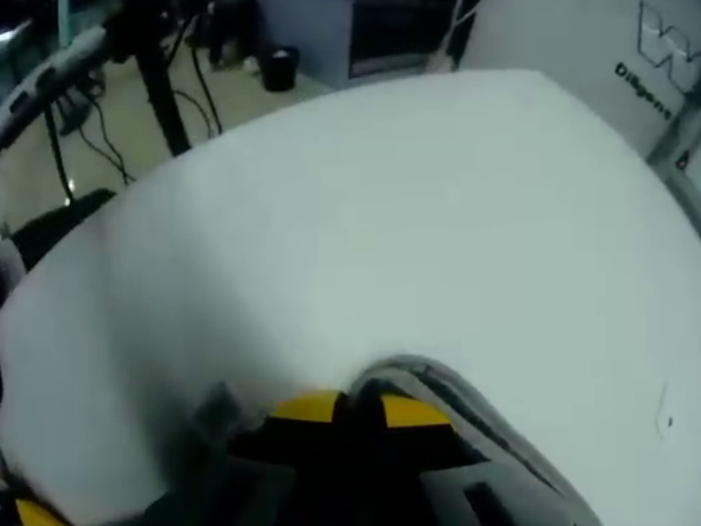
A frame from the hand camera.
Q: The surface at (239, 232) is how far from the camera? In inches, please. A rough figure will do.
A: 7 inches
Q: Check if the white table near (438, 224) is closer to camera than the surface at (303, 392). Yes or no?
A: No
Q: How far apart, point to point, are the surface at (197, 161) and the white table near (438, 224)? In inches, please. A rough figure will do.
A: 8 inches
Q: Estimate depth: the surface at (445, 361). In inches, please. A rough figure will do.
A: 5 inches
Q: Give me the depth of the surface at (197, 161). In inches, please. A rough figure will do.
A: 8 inches
Q: How far from the camera would you say the surface at (456, 173) is? In inches, please. A rough figure will do.
A: 8 inches
